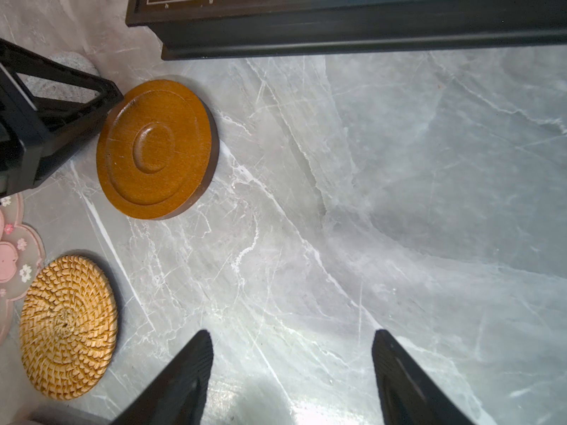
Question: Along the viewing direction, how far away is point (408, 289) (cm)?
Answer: About 14.9 centimetres from the camera.

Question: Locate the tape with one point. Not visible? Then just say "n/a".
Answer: n/a

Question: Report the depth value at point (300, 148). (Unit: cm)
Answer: 17.6 centimetres or so.

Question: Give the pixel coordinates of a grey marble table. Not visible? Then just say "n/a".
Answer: (438, 184)

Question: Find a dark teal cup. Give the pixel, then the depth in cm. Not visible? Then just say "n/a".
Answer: n/a

